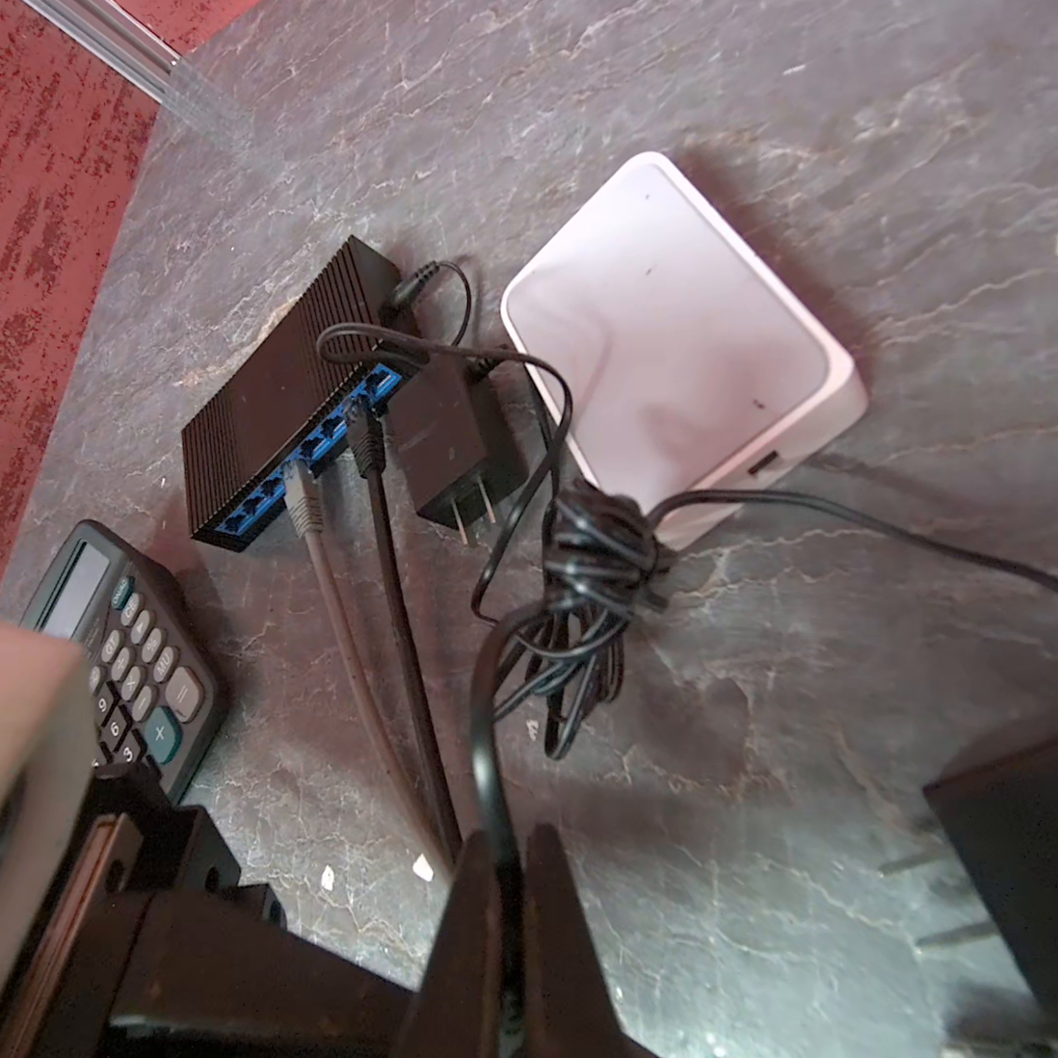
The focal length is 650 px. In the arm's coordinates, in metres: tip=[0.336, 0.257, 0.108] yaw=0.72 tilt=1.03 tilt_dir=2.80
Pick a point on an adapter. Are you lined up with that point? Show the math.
Adapter: at (455, 443)
Where the gripper would land, going straight down: (493, 868)
Error right in the image: about -0.070 m
Error up in the image: about 0.110 m
Image right, in the arm's axes = (cos(yaw), sin(yaw)) = (cos(0.72), sin(0.72)) = (0.752, 0.659)
Image up, in the arm's axes = (-sin(yaw), cos(yaw)) = (-0.659, 0.752)
Move = error right * image right + error up * image up = -0.070 * (0.752, 0.659) + 0.110 * (-0.659, 0.752) = (-0.125, 0.037) m
Goal = tip + move = (0.336, 0.257) + (-0.125, 0.037) = (0.211, 0.294) m
Distance to move = sqrt((-0.125)^2 + 0.037^2) = 0.130 m
Lined up (within 0.02 m)? 0.130 >= 0.02, so no
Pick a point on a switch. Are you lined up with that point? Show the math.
Switch: at (277, 407)
Where the gripper would land, going straight down: (493, 868)
Error right in the image: about -0.174 m
Error up in the image: about 0.158 m
Image right, in the arm's axes = (cos(yaw), sin(yaw)) = (cos(0.72), sin(0.72)) = (0.752, 0.659)
Image up, in the arm's axes = (-sin(yaw), cos(yaw)) = (-0.659, 0.752)
Move = error right * image right + error up * image up = -0.174 * (0.752, 0.659) + 0.158 * (-0.659, 0.752) = (-0.235, 0.004) m
Goal = tip + move = (0.336, 0.257) + (-0.235, 0.004) = (0.101, 0.261) m
Distance to move = sqrt((-0.235)^2 + 0.004^2) = 0.235 m
Lined up (within 0.02 m)? 0.235 >= 0.02, so no
